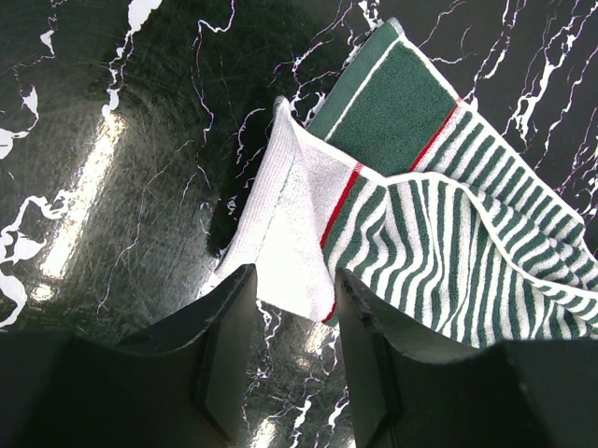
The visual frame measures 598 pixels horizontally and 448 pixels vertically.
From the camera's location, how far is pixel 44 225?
0.712ft

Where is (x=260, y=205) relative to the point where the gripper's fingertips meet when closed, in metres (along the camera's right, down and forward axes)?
(-0.022, -0.032, 0.064)

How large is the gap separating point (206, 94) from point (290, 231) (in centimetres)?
9.9

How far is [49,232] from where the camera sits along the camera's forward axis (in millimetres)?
219

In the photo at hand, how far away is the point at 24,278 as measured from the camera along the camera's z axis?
0.221 metres

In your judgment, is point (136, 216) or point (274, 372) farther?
point (274, 372)

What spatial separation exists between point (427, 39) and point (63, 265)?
0.290 m

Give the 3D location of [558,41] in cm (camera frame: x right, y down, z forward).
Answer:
(21.1, -15.2, 29.5)

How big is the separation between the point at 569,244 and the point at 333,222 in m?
0.261

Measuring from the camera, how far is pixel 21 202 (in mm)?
210

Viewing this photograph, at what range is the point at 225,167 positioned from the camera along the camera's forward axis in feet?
0.790

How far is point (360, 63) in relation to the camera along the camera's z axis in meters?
0.246

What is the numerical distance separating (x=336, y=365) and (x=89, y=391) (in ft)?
0.998

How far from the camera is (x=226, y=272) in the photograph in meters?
0.226

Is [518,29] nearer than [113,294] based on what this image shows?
No

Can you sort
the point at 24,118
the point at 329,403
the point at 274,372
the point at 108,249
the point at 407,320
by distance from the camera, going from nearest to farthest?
the point at 407,320 → the point at 24,118 → the point at 108,249 → the point at 274,372 → the point at 329,403

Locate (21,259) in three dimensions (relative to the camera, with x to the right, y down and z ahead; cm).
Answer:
(-16.9, 2.0, 21.8)

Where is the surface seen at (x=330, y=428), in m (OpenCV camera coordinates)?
(0.028, 0.187, 0.336)

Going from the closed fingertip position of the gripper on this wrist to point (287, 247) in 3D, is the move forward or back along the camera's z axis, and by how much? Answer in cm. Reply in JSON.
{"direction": "forward", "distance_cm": 8.1}

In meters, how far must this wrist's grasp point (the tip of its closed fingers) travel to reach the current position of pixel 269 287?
0.098

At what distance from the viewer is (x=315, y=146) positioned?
0.244 metres

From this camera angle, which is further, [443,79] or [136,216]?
[443,79]

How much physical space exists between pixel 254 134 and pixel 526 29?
0.232 meters

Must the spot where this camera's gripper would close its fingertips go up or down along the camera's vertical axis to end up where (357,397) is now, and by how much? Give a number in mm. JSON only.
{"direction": "down", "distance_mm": 26}

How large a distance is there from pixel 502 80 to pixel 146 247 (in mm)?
298

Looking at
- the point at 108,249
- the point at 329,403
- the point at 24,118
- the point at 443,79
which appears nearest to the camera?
the point at 24,118

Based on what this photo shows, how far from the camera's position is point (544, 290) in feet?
1.063
